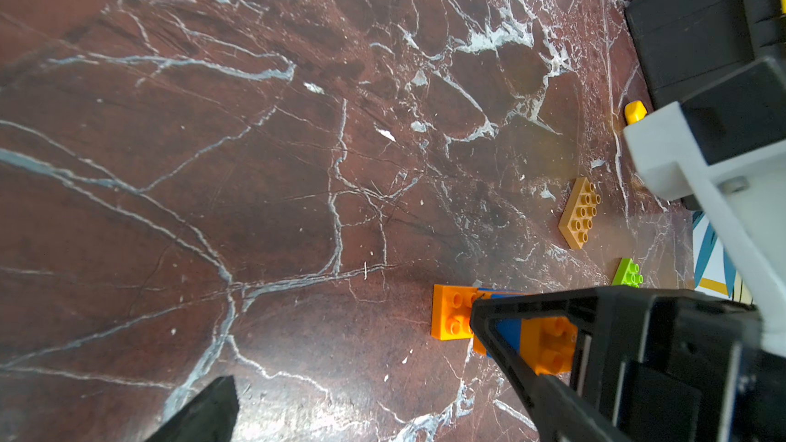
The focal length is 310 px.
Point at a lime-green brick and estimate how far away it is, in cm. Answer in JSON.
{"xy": [628, 273], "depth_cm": 35.3}
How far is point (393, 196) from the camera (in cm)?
19.2
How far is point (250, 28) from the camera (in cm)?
15.1
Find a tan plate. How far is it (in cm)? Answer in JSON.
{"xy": [580, 214], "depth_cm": 29.4}
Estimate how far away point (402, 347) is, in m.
0.19
